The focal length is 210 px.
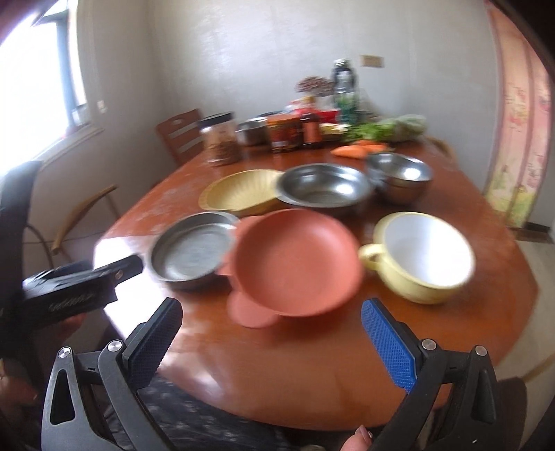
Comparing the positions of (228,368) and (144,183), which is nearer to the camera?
(228,368)

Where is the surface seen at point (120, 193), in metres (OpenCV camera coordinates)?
(-0.902, -0.259, 1.011)

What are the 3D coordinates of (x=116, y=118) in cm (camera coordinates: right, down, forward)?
(-92.4, -69.7, 86.0)

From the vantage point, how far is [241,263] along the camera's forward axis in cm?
23.9

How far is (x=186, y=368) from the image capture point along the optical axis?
165 millimetres

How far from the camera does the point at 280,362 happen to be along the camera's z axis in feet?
0.540

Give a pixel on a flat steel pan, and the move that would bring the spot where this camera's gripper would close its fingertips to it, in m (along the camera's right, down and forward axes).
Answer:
(194, 252), offset (-0.112, -0.016, 0.160)

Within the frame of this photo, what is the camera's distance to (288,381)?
0.149 meters

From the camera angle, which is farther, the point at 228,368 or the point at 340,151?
the point at 340,151

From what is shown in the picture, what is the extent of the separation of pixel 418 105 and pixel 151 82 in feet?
5.833

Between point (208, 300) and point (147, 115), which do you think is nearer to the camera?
point (208, 300)

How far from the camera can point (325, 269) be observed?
0.757ft

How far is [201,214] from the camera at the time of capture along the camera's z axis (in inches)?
12.62

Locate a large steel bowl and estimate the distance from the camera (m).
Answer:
[324, 189], 0.363 m

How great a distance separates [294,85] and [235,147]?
871 millimetres

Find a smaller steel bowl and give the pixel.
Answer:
(400, 173)

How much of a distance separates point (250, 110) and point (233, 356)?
4.605ft

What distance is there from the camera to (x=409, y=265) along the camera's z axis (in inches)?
8.36

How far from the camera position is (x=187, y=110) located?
50.19 inches

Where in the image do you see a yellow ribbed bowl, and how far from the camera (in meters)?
[239, 193], 0.394 meters

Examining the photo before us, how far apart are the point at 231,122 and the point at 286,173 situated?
0.918 ft
